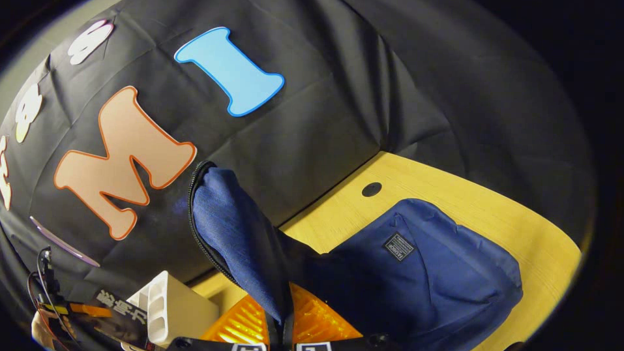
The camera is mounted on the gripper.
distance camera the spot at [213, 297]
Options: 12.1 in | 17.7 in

17.7 in

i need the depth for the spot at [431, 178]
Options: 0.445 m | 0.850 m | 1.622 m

0.445 m

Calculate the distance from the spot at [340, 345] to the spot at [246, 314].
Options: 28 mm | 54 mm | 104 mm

54 mm

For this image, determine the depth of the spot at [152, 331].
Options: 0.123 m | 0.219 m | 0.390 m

0.219 m

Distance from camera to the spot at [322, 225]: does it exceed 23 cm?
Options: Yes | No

Yes

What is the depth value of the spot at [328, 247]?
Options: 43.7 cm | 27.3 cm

43.7 cm

